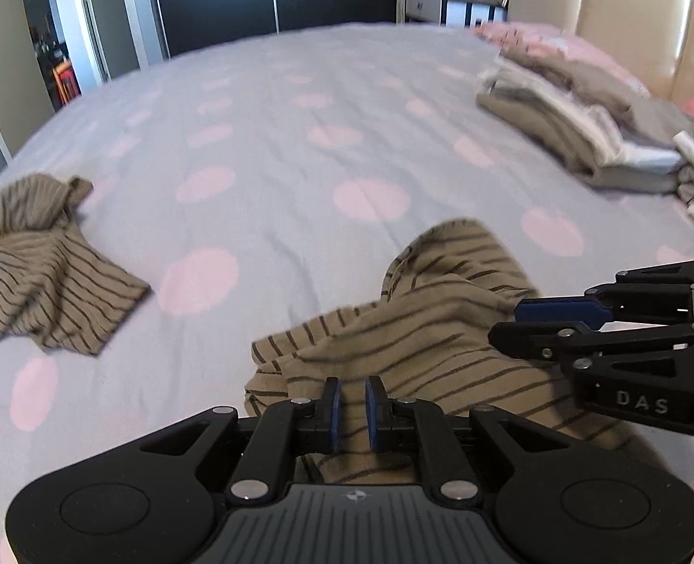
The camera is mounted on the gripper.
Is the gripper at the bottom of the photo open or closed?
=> The gripper is open, with a gap between its two fingertips.
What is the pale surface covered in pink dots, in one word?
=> Bedsheet
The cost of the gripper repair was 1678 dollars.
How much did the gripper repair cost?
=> 1678 dollars
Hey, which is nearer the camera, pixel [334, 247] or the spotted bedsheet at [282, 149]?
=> pixel [334, 247]
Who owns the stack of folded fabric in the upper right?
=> Can't tell from the photo.
